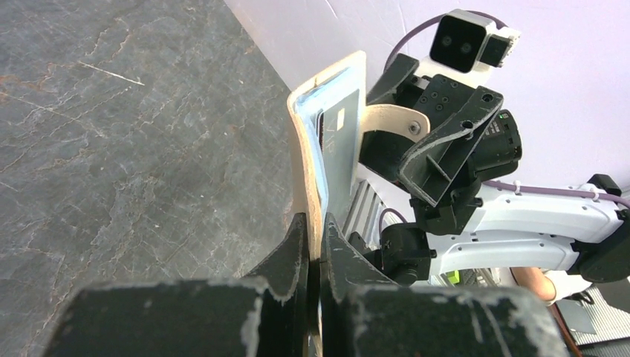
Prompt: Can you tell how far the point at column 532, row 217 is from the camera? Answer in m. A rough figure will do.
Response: 0.39 m

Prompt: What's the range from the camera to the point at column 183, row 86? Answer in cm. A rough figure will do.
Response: 45 cm

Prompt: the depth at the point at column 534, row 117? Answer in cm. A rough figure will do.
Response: 64 cm

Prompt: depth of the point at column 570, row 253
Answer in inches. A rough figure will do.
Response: 17 in

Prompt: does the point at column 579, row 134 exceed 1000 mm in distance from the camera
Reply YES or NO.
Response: NO

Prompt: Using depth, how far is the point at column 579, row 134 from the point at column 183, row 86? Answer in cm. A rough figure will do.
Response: 73 cm

